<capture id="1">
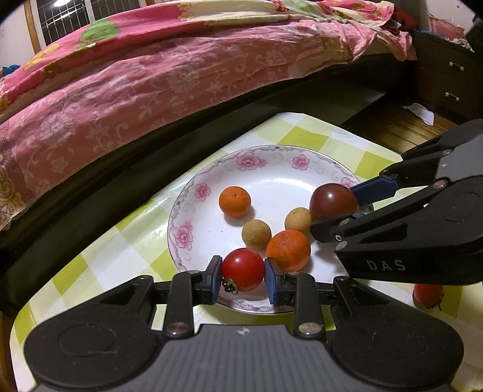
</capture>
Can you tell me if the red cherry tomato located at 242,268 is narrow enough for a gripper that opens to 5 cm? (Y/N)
Y
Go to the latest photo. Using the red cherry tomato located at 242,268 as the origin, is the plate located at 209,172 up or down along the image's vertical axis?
Up
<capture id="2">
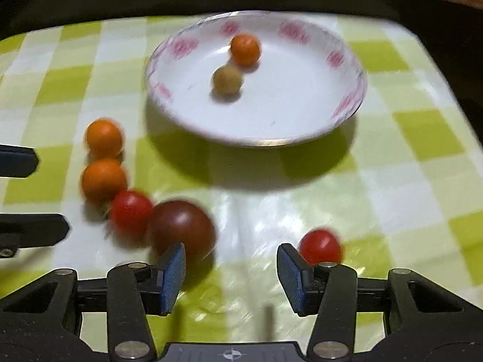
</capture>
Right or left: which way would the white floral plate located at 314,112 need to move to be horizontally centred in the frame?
Left
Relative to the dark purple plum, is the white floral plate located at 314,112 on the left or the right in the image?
Right
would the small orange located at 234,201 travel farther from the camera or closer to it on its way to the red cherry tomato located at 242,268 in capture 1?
Closer
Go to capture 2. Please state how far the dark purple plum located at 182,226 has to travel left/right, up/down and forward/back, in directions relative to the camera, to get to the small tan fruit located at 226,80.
2.2 cm right, 10.6 cm up, 9.4 cm forward
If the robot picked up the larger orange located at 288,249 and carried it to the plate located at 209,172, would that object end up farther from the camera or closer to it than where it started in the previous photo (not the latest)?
Farther
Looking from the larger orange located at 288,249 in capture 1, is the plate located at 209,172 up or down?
Up
